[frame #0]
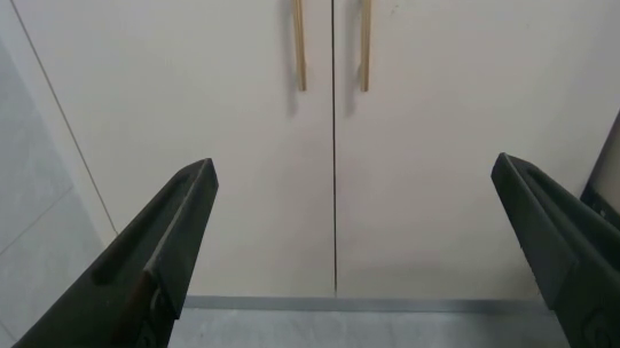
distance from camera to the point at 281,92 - 53 cm
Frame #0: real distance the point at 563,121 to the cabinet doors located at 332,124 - 34 cm
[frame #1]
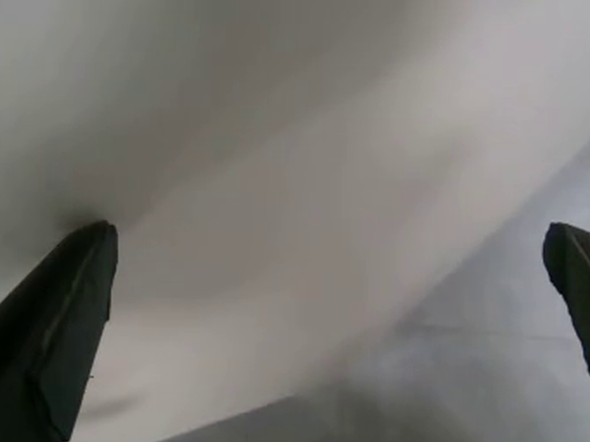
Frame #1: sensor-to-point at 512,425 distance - 65 cm
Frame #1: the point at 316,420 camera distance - 73 cm
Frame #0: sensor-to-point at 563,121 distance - 52 cm
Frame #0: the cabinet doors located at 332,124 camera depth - 55 cm
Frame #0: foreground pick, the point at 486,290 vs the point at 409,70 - the point at 409,70
